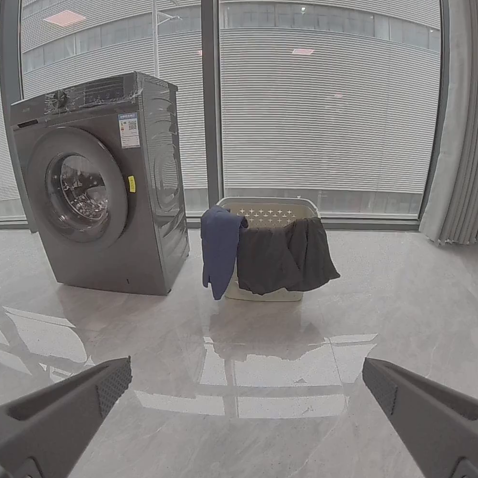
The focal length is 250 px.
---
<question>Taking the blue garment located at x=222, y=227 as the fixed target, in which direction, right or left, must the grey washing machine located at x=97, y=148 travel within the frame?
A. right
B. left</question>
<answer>A. right</answer>
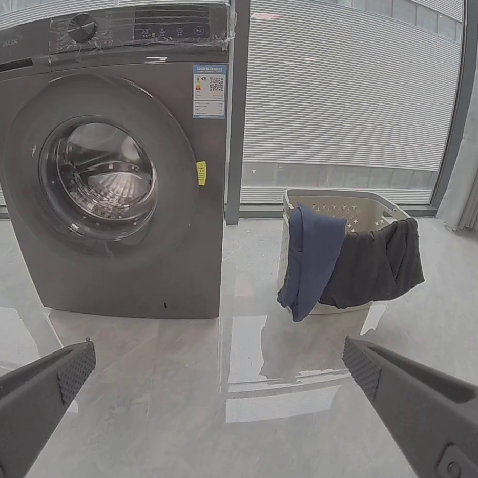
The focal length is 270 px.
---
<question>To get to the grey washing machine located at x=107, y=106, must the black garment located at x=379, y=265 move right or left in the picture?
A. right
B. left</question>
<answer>B. left</answer>
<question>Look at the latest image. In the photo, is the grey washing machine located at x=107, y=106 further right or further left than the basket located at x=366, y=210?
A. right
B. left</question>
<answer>B. left</answer>
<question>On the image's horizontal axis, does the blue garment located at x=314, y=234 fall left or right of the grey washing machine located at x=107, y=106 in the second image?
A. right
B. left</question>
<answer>A. right</answer>
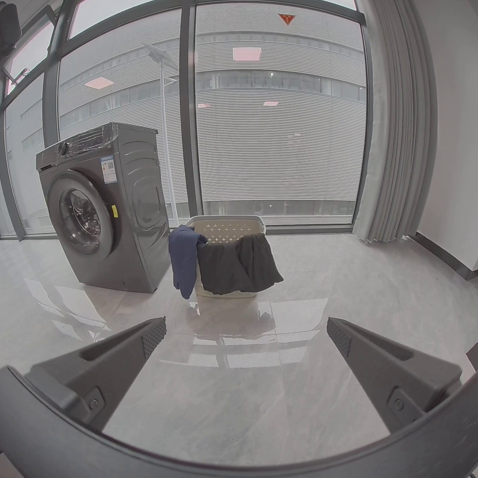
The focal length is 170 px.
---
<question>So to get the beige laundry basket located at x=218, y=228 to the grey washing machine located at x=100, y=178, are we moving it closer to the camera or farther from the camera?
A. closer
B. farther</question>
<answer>A. closer</answer>
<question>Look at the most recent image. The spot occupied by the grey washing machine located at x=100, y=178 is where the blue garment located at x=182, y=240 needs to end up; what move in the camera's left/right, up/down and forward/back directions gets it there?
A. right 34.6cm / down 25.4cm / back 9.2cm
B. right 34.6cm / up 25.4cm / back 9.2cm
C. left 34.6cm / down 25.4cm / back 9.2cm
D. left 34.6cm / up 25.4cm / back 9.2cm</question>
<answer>D. left 34.6cm / up 25.4cm / back 9.2cm</answer>
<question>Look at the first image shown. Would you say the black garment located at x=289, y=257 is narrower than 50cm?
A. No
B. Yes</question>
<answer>B. Yes</answer>
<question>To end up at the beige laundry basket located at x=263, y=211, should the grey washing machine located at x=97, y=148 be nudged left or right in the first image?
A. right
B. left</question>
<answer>A. right</answer>
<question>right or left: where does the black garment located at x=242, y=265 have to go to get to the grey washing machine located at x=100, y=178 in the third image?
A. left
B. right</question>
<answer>A. left</answer>
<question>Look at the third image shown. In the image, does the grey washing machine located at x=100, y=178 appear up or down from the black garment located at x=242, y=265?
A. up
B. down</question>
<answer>A. up</answer>
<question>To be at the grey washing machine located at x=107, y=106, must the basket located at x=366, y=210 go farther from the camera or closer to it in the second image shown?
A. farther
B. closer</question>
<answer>B. closer</answer>
